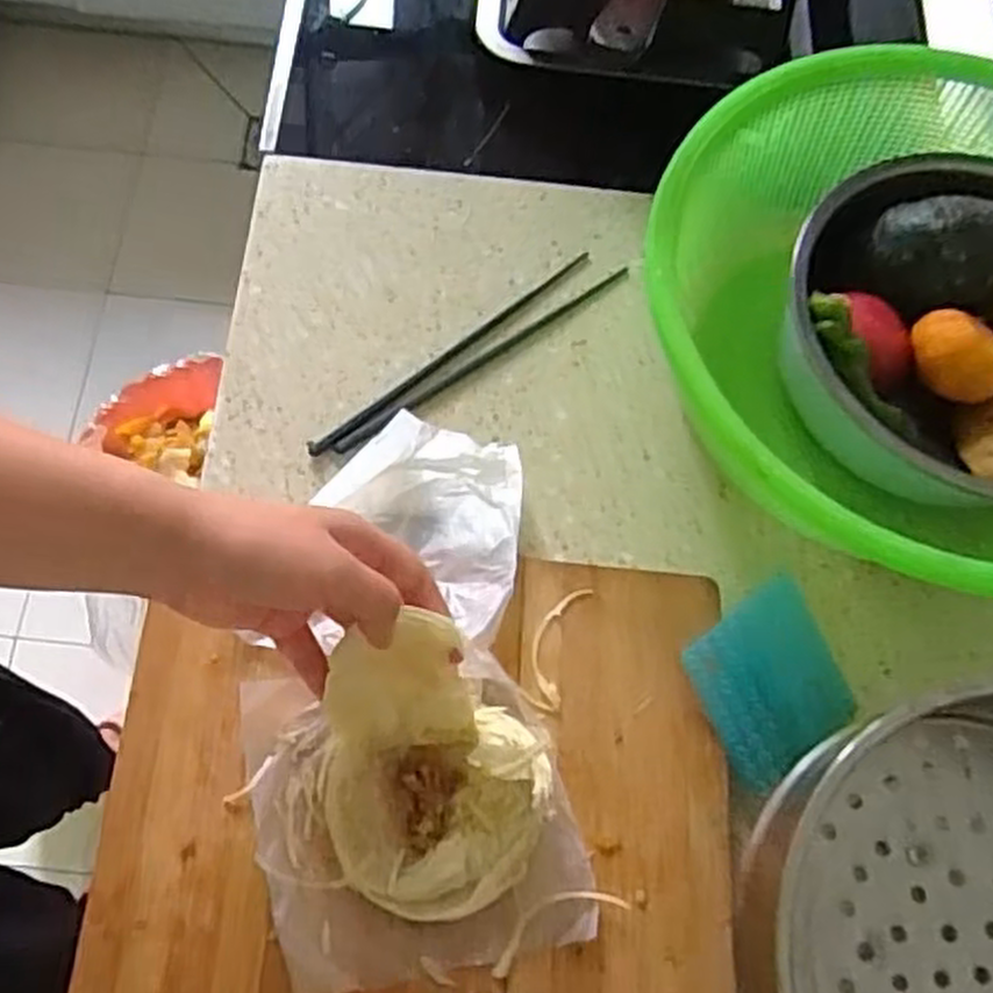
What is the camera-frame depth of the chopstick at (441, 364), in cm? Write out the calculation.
Edge pixels: (312, 458), (587, 263)
True size across the view ≈ 22.0 cm
Apparent size = √((587 - 312)² + (458 - 263)²) = 337 px
Focal length ≈ 910 px
Depth = focal length · true size / apparent size = 910 · 22.0 / 337 = 59.4 cm
